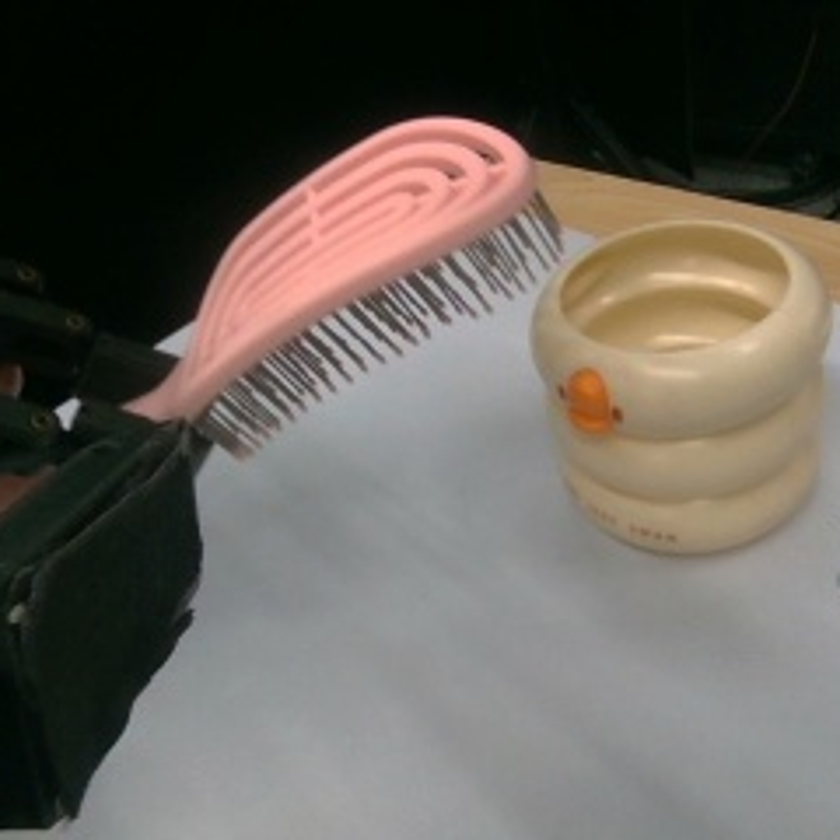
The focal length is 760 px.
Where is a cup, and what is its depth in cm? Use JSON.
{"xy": [684, 313], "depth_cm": 30.2}
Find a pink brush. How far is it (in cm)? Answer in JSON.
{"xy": [414, 232], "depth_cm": 17.2}
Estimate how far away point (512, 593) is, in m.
0.307
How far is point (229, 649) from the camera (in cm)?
32.5
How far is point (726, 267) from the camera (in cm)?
28.5
